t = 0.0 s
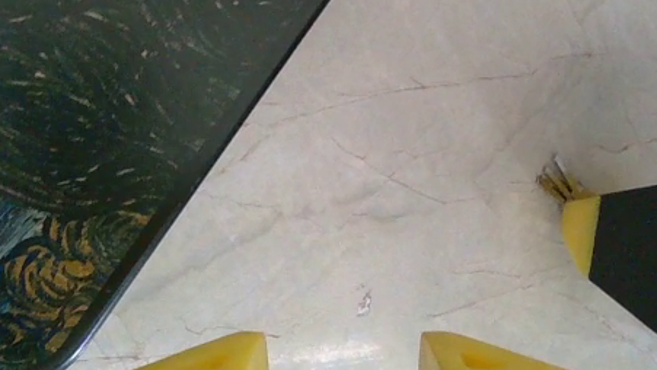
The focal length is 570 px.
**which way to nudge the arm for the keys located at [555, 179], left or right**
Right

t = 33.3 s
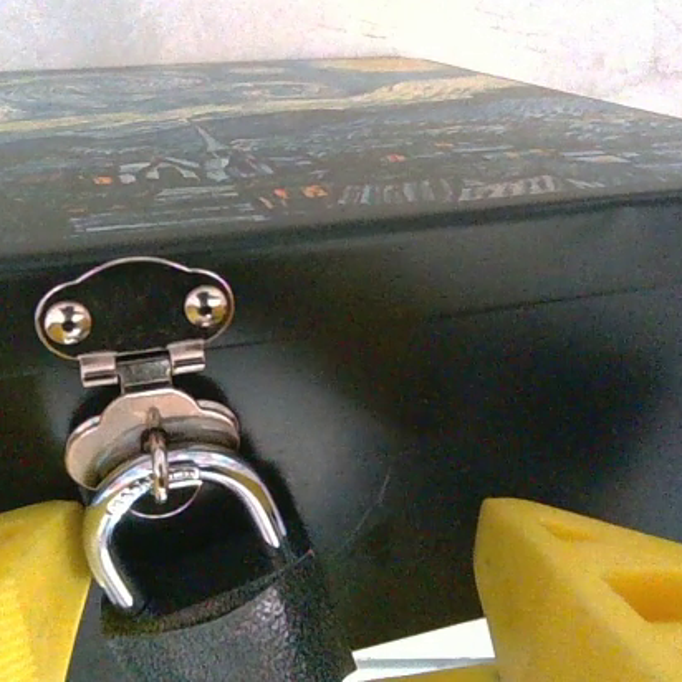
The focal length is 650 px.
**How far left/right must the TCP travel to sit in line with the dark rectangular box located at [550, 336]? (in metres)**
Right by 0.041 m

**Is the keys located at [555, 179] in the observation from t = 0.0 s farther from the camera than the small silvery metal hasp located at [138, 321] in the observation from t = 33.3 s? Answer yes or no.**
Yes

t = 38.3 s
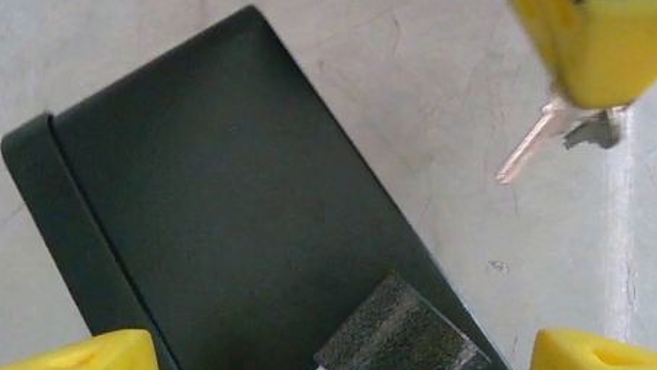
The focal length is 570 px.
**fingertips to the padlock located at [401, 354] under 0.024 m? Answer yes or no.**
No

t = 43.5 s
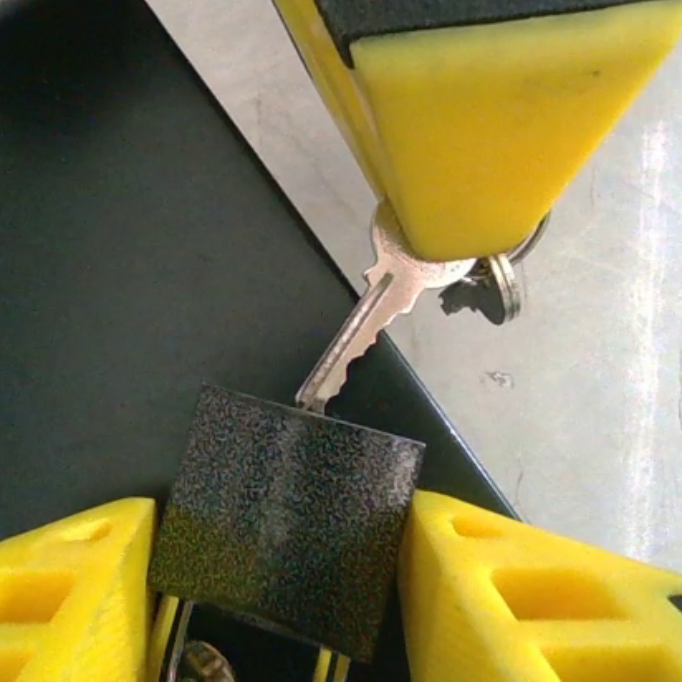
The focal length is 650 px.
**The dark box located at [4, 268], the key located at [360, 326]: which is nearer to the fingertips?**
The key

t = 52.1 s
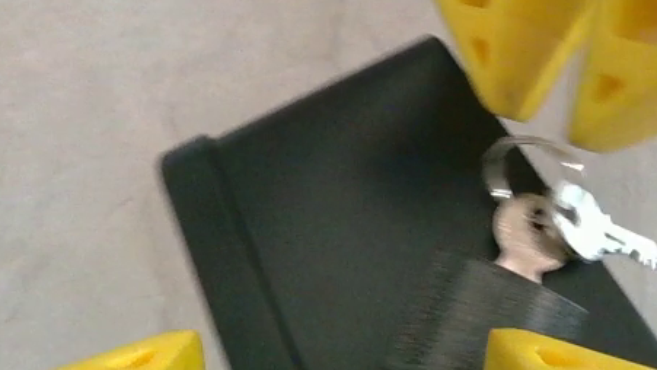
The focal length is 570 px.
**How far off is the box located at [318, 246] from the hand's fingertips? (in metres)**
0.045 m

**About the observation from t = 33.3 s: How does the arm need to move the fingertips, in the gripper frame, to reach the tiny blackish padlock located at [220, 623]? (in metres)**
Left by 0.008 m, then down by 0.007 m, then back by 0.009 m

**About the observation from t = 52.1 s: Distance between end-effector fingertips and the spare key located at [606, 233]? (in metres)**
0.068 m

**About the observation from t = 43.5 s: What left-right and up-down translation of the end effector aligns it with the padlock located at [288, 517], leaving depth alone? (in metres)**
Right by 0.001 m, then up by 0.010 m

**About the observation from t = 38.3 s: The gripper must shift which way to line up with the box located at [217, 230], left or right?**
Left

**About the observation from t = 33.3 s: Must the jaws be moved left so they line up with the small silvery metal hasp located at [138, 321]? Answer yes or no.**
Yes

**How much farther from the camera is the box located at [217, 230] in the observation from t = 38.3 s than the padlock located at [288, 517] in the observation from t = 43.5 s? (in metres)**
0.070 m

